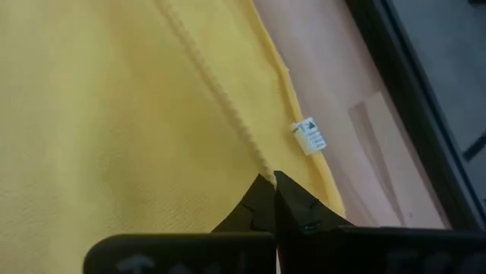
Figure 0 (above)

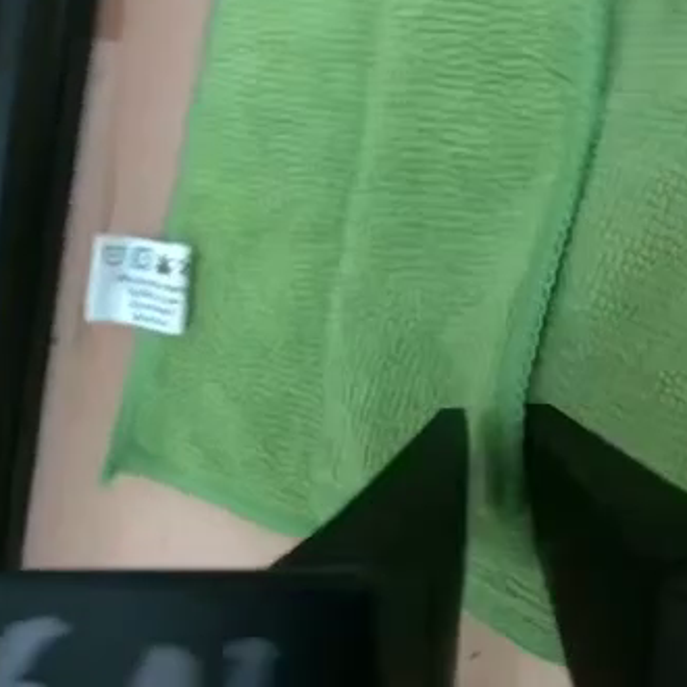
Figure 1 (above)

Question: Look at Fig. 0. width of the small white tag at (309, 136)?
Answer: 0.6 in

